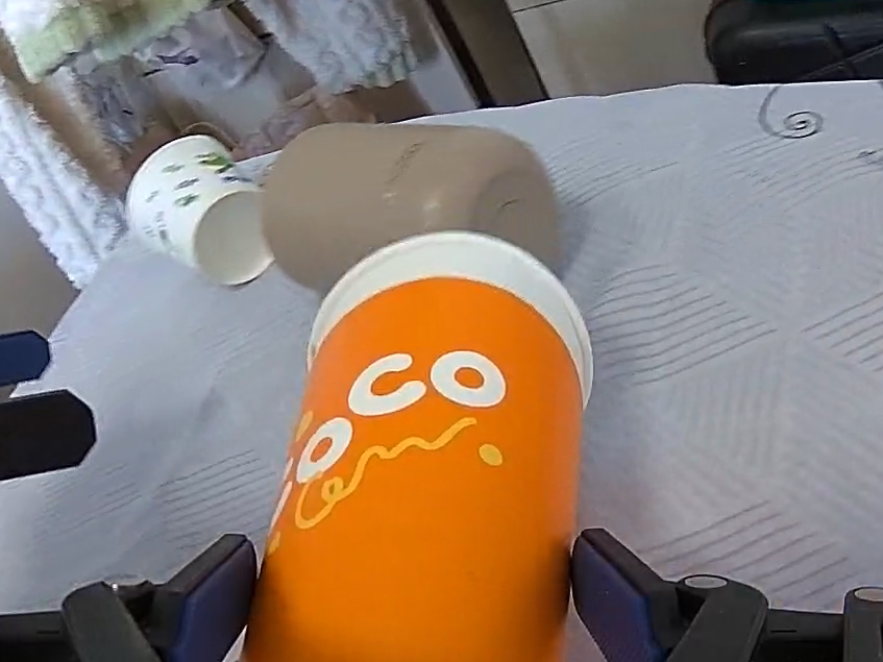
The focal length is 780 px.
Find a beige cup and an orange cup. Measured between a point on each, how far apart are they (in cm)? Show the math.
Beige cup: pixel (345, 190), depth ≈ 27.9 cm
Orange cup: pixel (409, 613), depth ≈ 11.4 cm
Difference across the image ≈ 10.6 cm
Depth difference = 27.9 − 11.4 = 16.5 cm
Distance = √(difference across the image² + depth difference²) = √(10.6² + 16.5²) = 19.6 cm
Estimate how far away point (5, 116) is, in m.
0.855
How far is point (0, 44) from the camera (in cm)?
84.5
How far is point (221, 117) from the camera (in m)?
1.445
